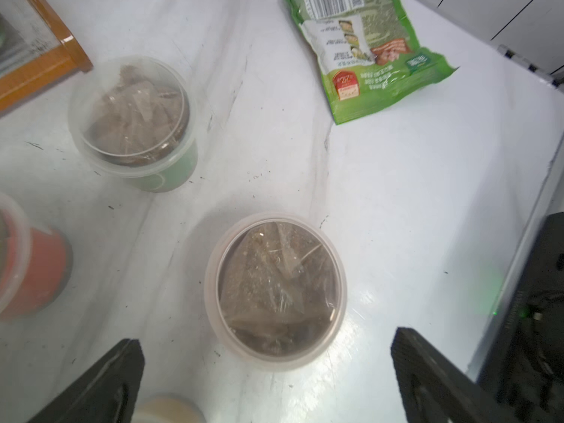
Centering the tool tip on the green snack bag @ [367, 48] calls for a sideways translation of 10.8 centimetres right.
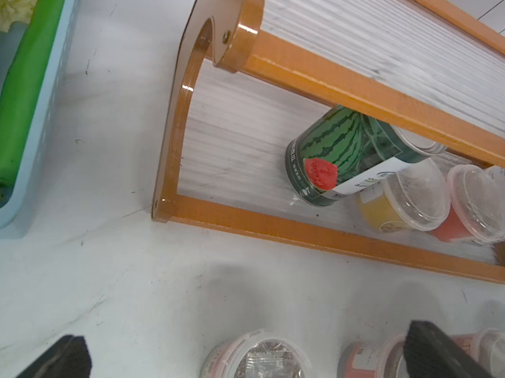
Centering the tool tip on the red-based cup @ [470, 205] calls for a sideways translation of 25.4 centimetres right.
